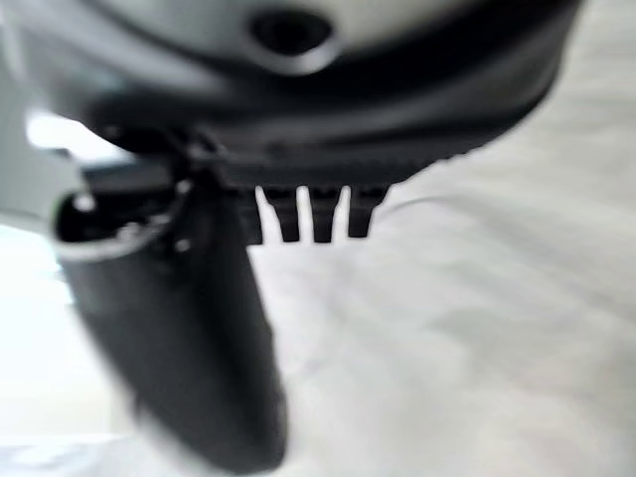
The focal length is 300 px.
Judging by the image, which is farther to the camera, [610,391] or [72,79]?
[610,391]

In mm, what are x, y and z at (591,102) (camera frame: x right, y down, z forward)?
(203, -108, 217)

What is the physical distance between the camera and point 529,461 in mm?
180

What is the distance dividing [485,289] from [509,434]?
0.321 feet

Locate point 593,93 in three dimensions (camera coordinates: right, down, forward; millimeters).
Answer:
(206, -115, 218)

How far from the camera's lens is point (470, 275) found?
0.247 metres

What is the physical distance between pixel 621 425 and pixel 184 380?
0.730 ft

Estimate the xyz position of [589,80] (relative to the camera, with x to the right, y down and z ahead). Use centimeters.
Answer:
(20.8, -12.8, 22.4)

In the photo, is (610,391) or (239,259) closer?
(239,259)

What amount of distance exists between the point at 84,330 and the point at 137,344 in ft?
0.040

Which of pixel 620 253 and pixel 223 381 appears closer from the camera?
pixel 223 381

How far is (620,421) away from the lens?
157 mm

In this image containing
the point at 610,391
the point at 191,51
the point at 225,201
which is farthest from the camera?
the point at 610,391

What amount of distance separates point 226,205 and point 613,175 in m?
0.253

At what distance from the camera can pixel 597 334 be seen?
0.177 m

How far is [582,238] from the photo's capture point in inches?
7.77

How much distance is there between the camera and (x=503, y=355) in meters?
0.211

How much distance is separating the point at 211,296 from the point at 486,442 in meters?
0.228

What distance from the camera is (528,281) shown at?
21.4cm

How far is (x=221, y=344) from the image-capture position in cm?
7.2

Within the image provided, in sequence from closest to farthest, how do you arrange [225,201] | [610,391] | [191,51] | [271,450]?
1. [191,51]
2. [225,201]
3. [271,450]
4. [610,391]

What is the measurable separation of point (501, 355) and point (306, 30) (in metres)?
0.239

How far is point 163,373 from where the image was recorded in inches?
2.75
